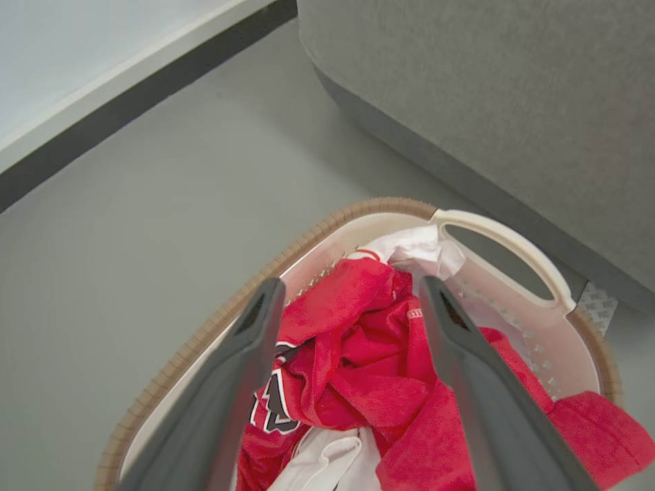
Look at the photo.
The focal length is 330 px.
Say whether the spot at (37, 88) is located less than 20 cm from the camera that shot this.

no

Let me know the depth of the spot at (654, 64). Report lengths in centimeters. Leave out the unit.

17.5

What distance separates the spot at (603, 222) from the camera? Report lengths in centimeters. Leave out the unit.

25.8

Nearer to camera: the spot at (90, 402), or the spot at (308, 359)?

spot at (308, 359)

Not the pixel distance, the real one: how far is the spot at (37, 88) from the spot at (621, 203)? Report lengths in centimeters. Leave out the unit.

59.9

